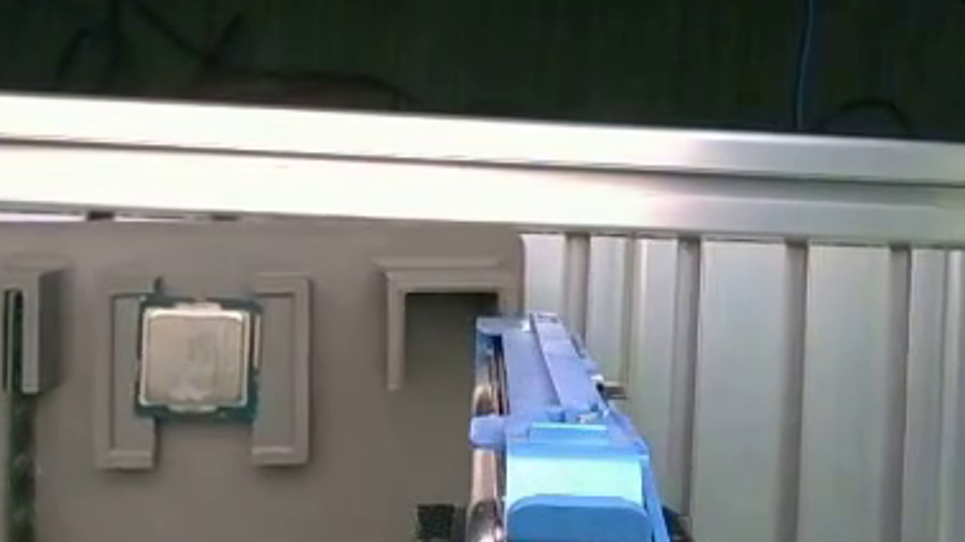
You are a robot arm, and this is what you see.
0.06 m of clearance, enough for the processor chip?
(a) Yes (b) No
a
